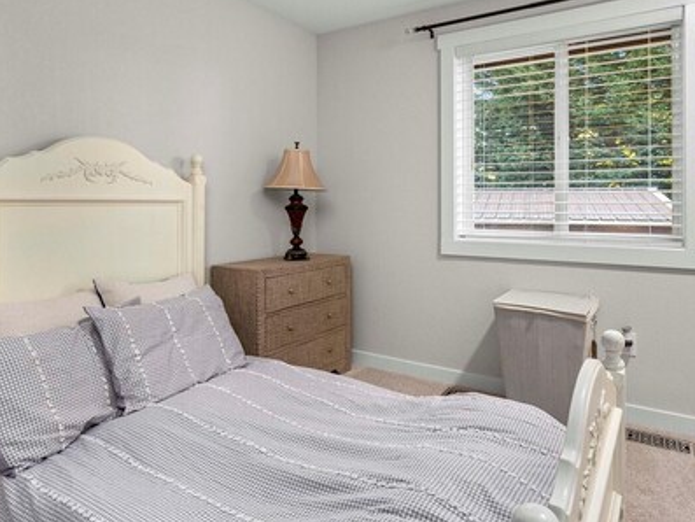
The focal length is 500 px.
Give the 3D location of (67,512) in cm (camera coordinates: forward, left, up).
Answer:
(141, 72, -65)

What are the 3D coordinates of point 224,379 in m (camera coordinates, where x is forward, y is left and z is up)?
(2.19, 0.51, -0.49)

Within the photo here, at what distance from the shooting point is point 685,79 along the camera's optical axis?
2.32 metres

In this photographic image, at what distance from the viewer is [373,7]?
10.3 feet

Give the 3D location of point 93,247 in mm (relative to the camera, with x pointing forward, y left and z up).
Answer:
(2396, 1158, 71)

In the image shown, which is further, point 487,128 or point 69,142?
point 487,128

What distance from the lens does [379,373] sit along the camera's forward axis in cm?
351

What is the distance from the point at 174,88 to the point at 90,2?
21.3 inches

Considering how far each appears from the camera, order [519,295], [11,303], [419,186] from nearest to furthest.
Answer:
[11,303]
[519,295]
[419,186]

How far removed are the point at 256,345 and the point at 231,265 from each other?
513 mm

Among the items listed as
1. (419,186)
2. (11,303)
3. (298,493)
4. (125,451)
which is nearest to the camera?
(298,493)

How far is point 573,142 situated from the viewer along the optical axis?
2.76m

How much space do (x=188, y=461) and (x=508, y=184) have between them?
7.70 feet

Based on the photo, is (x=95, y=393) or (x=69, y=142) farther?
(x=69, y=142)

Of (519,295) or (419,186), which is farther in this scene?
(419,186)

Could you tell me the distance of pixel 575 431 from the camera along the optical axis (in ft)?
3.26

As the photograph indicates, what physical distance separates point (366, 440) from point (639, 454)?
1.55 metres

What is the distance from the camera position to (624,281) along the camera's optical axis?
2.62 meters

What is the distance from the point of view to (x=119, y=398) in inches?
76.8

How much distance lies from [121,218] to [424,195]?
5.95 feet

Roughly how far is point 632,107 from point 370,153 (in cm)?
169

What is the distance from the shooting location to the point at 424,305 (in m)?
3.37

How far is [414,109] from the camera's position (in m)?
3.27
